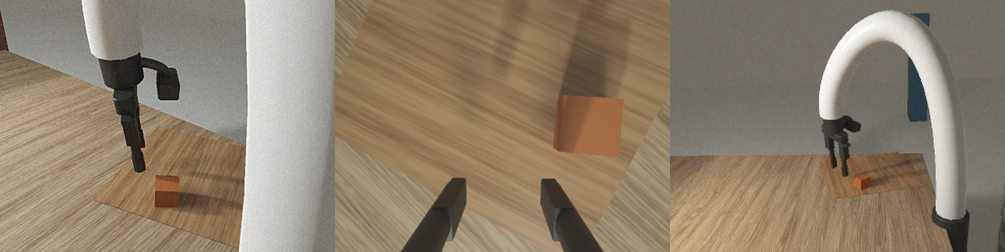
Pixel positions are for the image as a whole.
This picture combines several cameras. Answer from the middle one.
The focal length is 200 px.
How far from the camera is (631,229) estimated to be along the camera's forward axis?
0.159 m

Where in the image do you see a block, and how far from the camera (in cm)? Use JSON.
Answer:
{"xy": [588, 125], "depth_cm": 13.2}

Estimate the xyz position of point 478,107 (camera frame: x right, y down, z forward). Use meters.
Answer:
(-0.020, -0.016, 0.177)

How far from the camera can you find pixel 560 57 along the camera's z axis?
0.169 m

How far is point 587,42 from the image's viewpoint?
6.56 inches

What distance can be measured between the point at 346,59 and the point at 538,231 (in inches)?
9.09

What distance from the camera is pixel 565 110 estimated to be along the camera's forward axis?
0.135m

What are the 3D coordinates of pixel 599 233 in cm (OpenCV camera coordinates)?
(8.0, 8.9, 16.2)

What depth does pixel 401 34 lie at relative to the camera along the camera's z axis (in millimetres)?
188

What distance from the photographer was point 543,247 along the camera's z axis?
166 millimetres

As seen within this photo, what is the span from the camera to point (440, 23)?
184mm

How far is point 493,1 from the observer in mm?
178

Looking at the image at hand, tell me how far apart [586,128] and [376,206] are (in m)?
0.195
